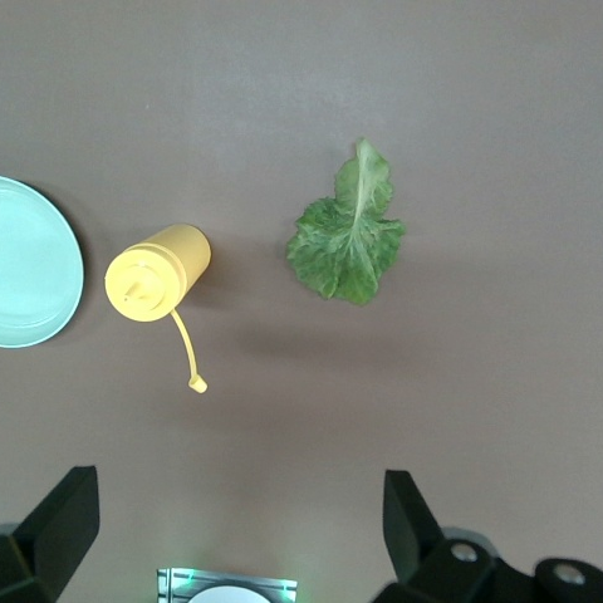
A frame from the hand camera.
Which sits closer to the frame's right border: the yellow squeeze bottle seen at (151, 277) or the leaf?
the leaf

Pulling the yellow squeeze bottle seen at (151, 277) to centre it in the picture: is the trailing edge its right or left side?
left

